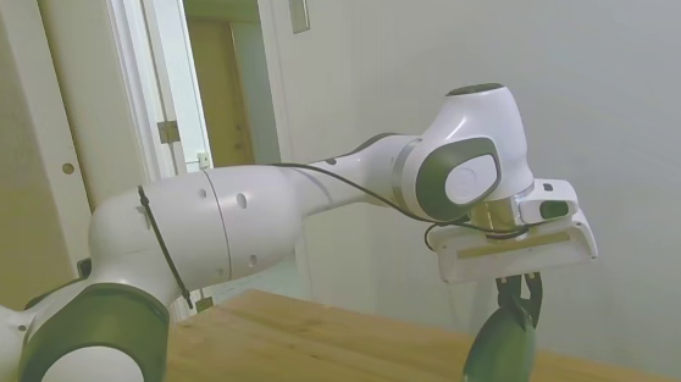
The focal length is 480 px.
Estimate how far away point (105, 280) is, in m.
0.39
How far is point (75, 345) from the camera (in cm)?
33.9
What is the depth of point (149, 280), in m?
0.40
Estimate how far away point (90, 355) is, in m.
0.34
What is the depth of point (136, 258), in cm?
39.8
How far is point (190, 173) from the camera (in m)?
0.44
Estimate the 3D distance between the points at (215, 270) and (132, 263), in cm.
7.0
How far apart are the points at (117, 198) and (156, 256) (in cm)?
6.5
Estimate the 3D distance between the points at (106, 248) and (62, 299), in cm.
5.6
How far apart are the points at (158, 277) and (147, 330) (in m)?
0.05
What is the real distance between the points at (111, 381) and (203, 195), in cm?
16.5
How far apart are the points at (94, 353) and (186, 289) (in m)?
0.11
